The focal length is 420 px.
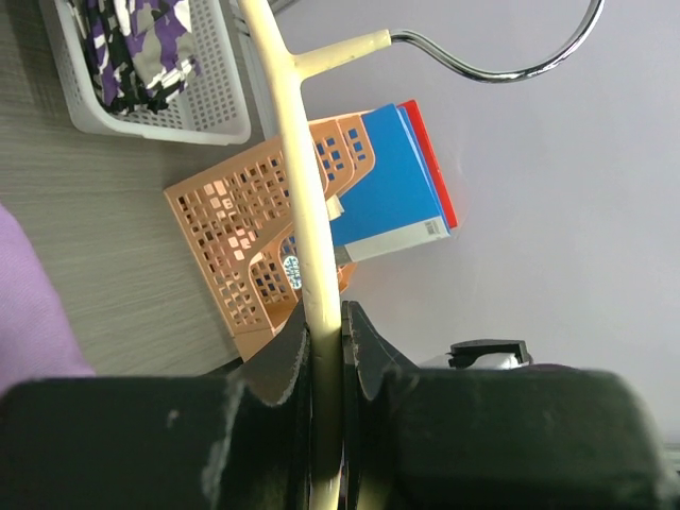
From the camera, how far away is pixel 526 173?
74.2 cm

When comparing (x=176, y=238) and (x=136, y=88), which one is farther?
(x=176, y=238)

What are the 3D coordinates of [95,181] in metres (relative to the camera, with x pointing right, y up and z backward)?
(-0.324, 0.100, -0.544)

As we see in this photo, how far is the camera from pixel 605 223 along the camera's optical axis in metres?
0.695

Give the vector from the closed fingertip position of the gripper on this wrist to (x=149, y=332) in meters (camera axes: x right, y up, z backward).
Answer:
(-0.257, -0.083, -0.415)

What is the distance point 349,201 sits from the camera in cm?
73.5

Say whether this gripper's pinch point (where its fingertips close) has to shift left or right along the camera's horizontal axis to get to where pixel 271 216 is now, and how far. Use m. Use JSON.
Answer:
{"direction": "left", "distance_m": 0.092}

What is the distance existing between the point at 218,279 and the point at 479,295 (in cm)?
49.4

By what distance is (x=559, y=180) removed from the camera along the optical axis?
0.718 meters

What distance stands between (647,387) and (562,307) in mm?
185

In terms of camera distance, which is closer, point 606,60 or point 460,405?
point 460,405

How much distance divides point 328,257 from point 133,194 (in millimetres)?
561

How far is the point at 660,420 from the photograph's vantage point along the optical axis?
2.307ft

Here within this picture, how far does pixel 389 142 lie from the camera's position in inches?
26.02

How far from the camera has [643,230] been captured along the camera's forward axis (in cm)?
67.0

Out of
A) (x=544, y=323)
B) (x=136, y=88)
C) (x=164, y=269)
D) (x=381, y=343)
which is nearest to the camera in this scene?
(x=381, y=343)

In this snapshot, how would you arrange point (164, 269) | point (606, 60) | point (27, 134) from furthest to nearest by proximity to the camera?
point (606, 60) > point (164, 269) > point (27, 134)

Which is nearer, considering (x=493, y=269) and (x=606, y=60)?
(x=606, y=60)

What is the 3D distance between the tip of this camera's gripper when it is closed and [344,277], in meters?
0.756

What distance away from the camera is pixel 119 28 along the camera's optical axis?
473mm

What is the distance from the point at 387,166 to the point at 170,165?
34.5 centimetres

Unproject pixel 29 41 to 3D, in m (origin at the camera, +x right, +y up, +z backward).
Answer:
(-0.387, 0.267, -0.512)

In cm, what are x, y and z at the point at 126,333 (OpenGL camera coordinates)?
(-27.7, -9.8, -53.7)

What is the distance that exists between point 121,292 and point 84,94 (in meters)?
0.243

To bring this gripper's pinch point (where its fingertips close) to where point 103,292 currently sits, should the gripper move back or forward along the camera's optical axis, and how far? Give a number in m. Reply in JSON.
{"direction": "forward", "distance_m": 0.373}

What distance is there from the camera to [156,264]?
59.5cm

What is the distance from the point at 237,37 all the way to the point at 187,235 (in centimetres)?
50.0
